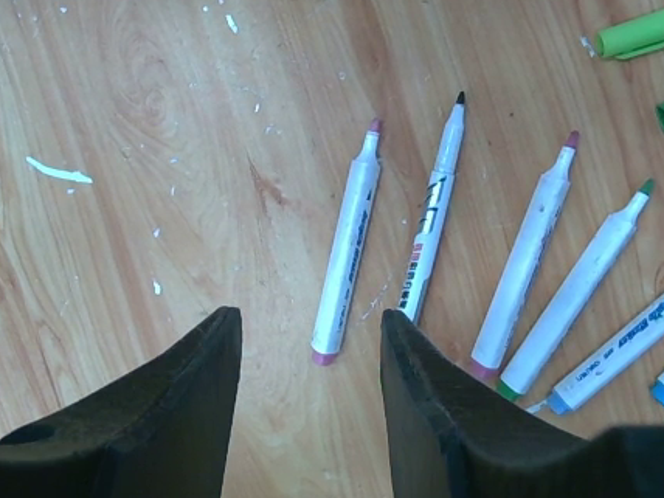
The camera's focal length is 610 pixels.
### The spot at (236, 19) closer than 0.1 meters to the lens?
nope

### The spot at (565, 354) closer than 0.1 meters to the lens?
nope

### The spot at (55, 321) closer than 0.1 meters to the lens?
nope

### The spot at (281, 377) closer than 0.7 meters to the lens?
yep

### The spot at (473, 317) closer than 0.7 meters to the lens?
yep

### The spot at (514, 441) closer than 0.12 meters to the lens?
yep

